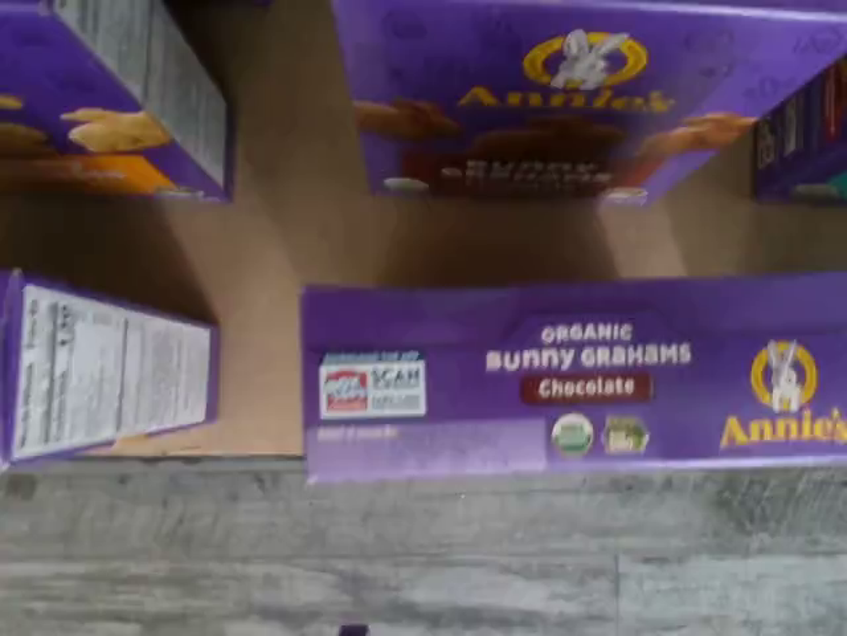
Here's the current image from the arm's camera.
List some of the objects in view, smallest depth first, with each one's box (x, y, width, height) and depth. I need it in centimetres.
- purple cracker box: [302, 273, 545, 208], 18.9 cm
- purple cracker box: [0, 272, 220, 197], 22.7 cm
- purple cracker box: [334, 0, 513, 204], 25.2 cm
- purple cracker box: [0, 0, 232, 200], 25.3 cm
- purple cracker box: [754, 58, 93, 145], 34.3 cm

